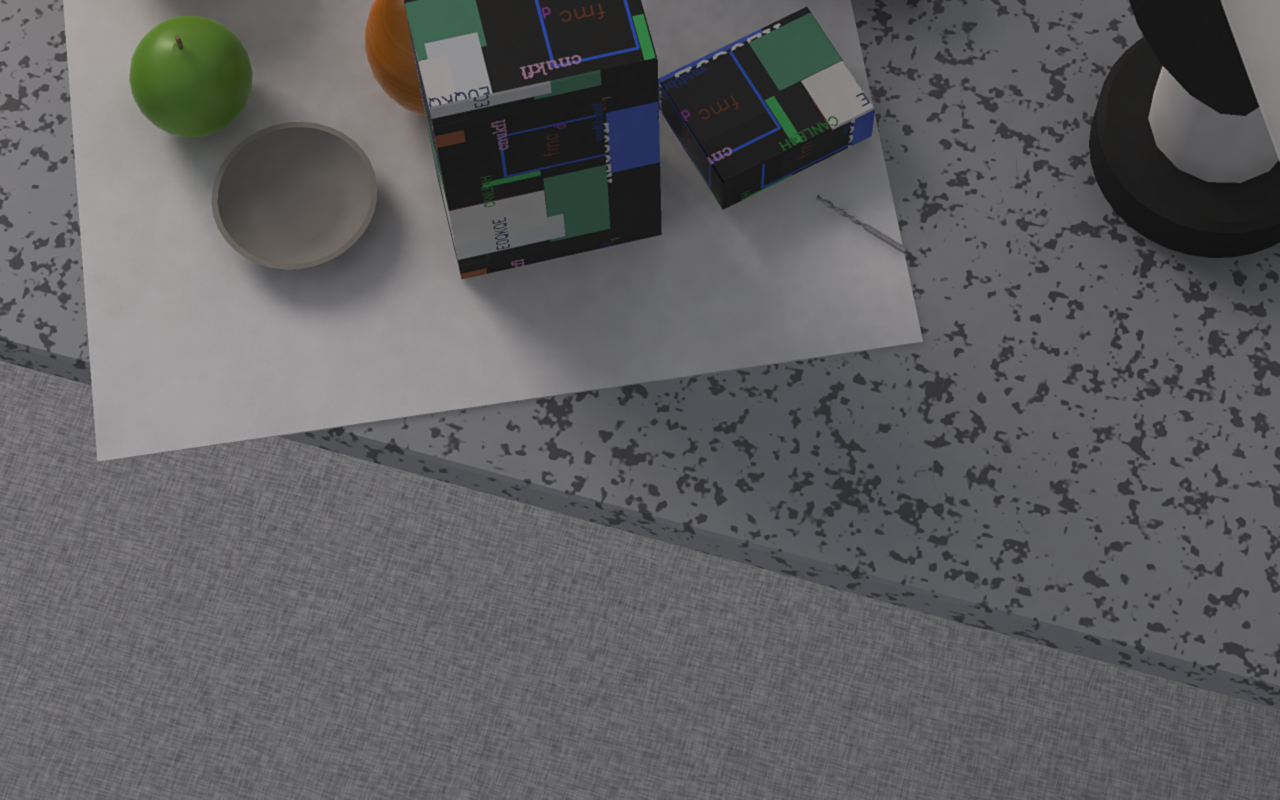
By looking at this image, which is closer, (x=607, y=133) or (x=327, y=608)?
(x=607, y=133)

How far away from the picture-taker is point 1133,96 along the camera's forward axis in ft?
4.224

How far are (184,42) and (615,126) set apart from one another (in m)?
0.238

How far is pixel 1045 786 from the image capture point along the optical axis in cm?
205.4

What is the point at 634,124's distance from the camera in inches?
46.87

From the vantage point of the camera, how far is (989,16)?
1347 millimetres

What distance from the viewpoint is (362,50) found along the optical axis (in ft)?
4.411

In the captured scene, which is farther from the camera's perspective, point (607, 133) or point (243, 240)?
point (243, 240)

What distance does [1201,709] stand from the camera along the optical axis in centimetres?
207.6

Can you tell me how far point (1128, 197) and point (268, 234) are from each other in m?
0.423

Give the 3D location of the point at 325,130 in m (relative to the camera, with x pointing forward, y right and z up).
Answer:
(1.308, -0.157, 0.134)

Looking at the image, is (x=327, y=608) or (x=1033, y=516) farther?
(x=327, y=608)

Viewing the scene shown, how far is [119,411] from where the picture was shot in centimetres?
126.8

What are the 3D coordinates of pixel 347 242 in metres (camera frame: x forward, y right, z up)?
(1.283, -0.143, 0.077)

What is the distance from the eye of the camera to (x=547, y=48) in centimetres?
114.5

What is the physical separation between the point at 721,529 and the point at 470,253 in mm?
181

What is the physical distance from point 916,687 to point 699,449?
0.877m
